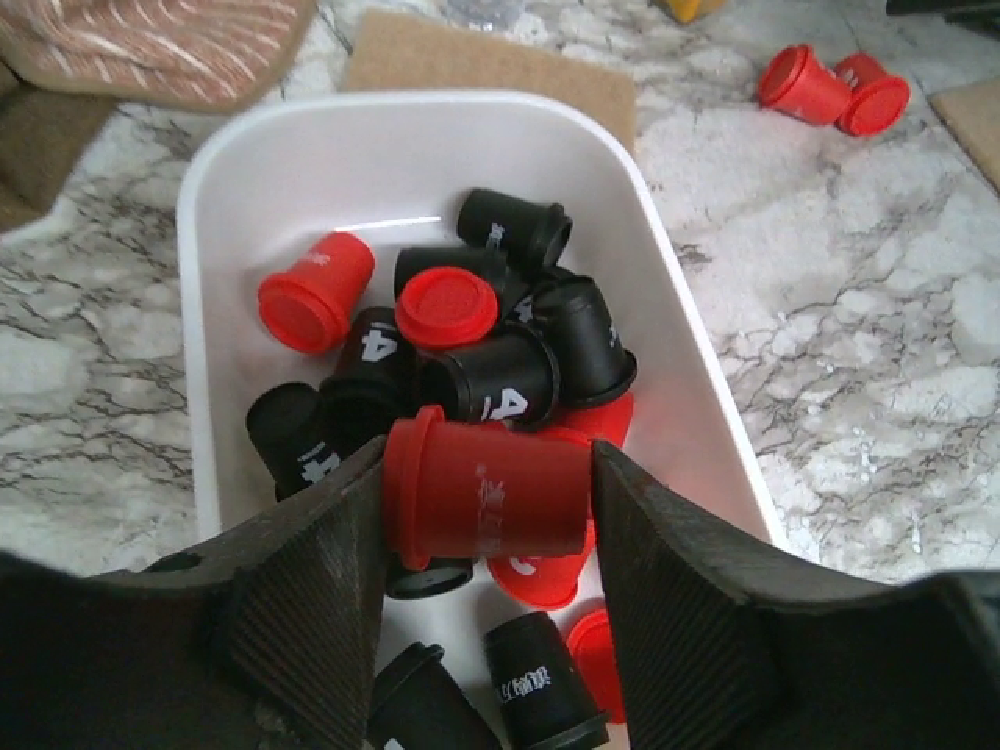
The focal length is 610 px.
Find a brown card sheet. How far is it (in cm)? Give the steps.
Location: (403, 50)
Edge pixels: (355, 48), (634, 108)
Apparent size = √((634 − 355)² + (108 − 48)²) = 285 px
Physical size ≈ 14.8 cm
Depth = focal length × physical size / apparent size = 610 × 14.8 / 285 = 31.7 cm
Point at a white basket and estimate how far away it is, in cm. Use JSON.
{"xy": [380, 167], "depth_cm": 24.6}
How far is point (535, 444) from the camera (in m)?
0.139
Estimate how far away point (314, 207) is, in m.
0.251
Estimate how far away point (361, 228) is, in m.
0.266
